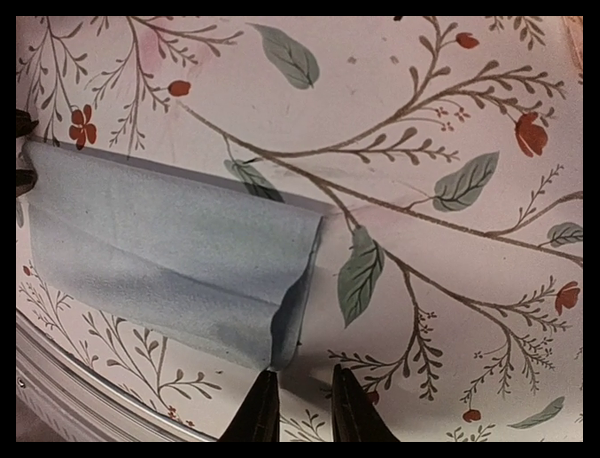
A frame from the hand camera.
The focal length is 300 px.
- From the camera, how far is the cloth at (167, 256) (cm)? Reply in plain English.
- Maybe 9.4cm.
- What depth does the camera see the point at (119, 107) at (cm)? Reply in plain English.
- About 8.7cm from the camera.
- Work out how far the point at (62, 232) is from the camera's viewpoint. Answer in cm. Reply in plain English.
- Looks like 10.4cm.
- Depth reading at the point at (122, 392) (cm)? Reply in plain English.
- Roughly 12.0cm from the viewpoint.
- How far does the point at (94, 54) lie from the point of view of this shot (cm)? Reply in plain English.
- About 8.5cm from the camera.
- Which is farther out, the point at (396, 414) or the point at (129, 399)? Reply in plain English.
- It's the point at (129, 399).
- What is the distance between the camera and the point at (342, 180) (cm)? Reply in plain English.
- Roughly 8.0cm.
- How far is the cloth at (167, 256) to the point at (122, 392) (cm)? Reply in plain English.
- 9.2cm or so.
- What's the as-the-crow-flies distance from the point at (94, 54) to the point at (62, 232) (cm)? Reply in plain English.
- It's about 7.6cm.
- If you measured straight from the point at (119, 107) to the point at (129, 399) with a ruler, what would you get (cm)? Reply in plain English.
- Best guess: 13.6cm.
